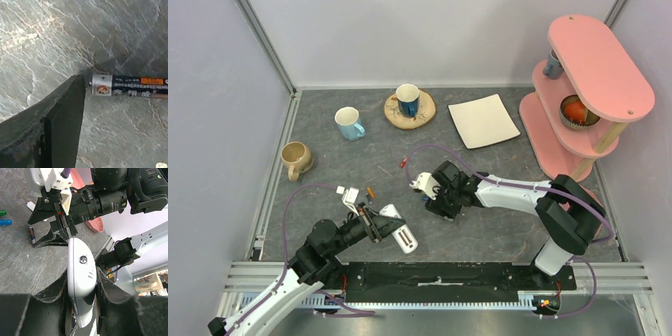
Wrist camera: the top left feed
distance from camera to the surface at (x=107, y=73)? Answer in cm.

15.3

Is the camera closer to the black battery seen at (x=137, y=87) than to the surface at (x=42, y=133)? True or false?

False

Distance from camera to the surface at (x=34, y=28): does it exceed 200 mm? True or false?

False

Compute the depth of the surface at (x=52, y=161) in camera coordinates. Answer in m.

0.101

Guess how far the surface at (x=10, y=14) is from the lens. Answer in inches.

5.7

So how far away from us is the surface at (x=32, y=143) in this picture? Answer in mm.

84

